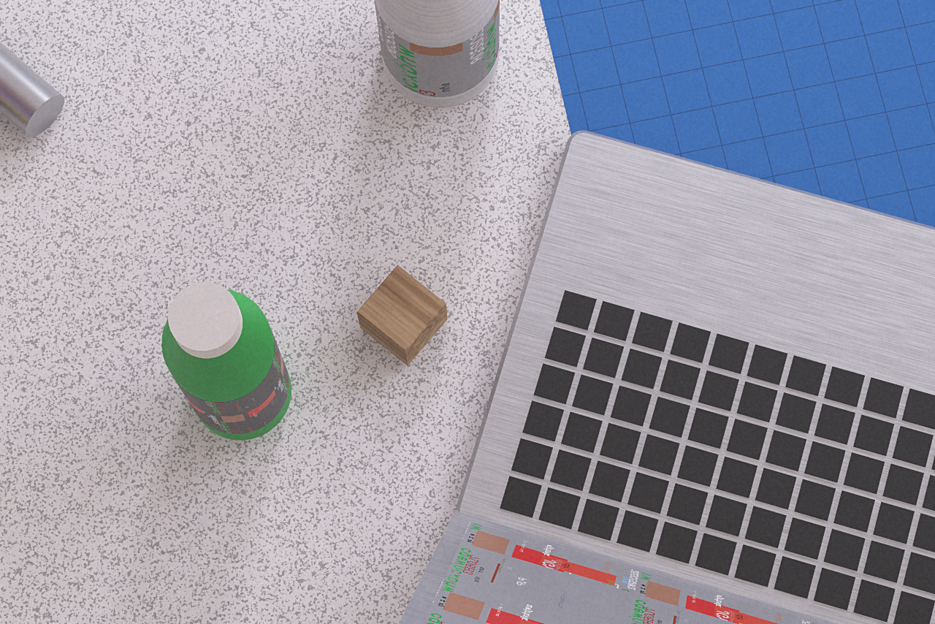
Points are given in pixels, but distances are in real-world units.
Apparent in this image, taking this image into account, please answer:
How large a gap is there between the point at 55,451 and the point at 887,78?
451 mm

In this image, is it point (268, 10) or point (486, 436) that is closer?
point (486, 436)

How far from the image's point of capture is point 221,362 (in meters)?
0.91

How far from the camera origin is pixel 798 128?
106.2 centimetres

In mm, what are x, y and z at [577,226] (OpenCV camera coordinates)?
(54, -42, 1038)

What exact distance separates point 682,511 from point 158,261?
284 mm

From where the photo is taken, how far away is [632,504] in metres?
1.00

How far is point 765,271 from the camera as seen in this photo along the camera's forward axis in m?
1.03

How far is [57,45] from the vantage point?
107.9 centimetres

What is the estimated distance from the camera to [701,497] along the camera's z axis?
3.286 ft

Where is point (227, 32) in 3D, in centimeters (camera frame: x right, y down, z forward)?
(-12.2, -14.2, 108.0)

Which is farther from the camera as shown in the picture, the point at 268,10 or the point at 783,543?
the point at 268,10

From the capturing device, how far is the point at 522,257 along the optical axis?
41.22 inches

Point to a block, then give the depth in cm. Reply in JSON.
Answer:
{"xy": [402, 315], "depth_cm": 100.9}

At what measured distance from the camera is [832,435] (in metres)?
1.01

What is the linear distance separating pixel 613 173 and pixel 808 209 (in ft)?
0.32

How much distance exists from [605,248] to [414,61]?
13.0cm
